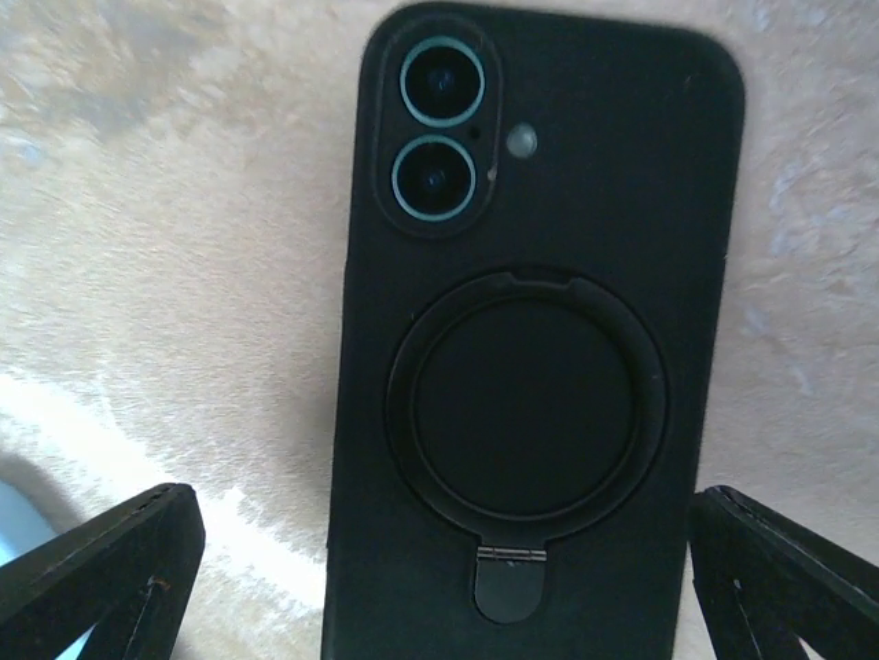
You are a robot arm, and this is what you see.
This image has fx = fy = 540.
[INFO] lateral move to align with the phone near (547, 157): Right 20 millimetres.
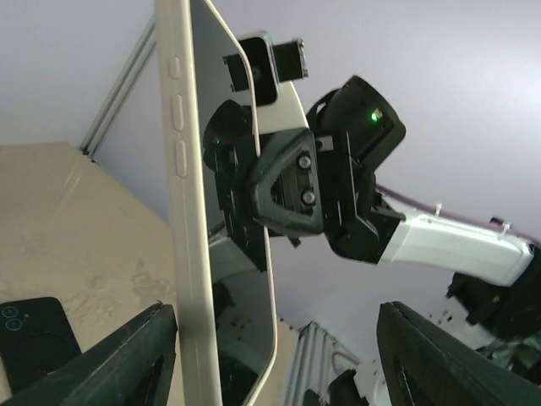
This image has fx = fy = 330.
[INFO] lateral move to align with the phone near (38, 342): Left 281 millimetres.
